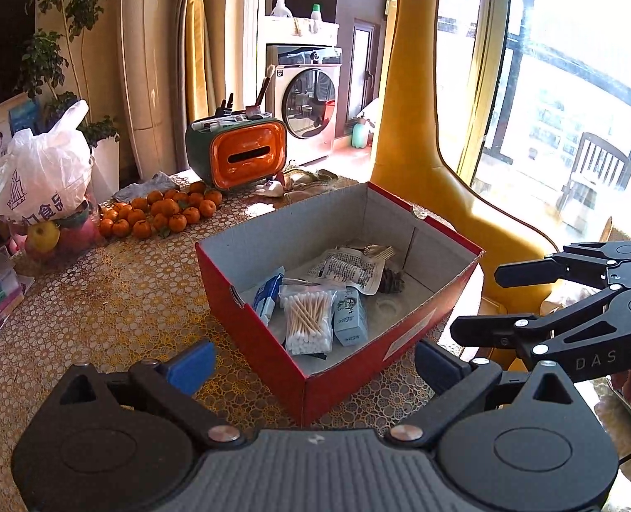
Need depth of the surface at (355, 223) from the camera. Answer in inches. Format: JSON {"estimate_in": 19.8}
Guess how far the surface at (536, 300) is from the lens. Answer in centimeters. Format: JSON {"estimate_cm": 67.4}
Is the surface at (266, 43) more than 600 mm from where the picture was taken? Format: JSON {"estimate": true}
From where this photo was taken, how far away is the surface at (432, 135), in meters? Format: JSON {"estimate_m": 0.737}
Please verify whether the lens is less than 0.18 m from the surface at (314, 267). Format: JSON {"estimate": false}
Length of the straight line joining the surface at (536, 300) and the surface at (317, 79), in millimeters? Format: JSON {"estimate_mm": 1771}
